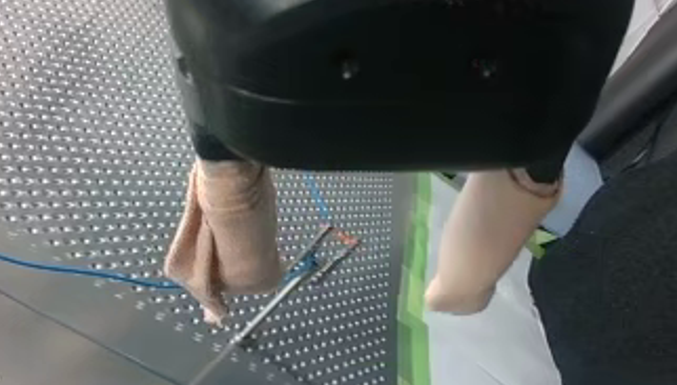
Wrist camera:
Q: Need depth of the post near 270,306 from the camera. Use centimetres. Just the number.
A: 57.7
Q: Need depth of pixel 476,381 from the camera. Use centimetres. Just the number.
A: 81.2
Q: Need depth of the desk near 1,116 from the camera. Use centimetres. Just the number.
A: 60.9
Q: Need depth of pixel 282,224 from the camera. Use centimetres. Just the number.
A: 77.4
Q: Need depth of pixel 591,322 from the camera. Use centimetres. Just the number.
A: 101.3
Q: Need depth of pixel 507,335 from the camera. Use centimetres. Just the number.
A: 95.8
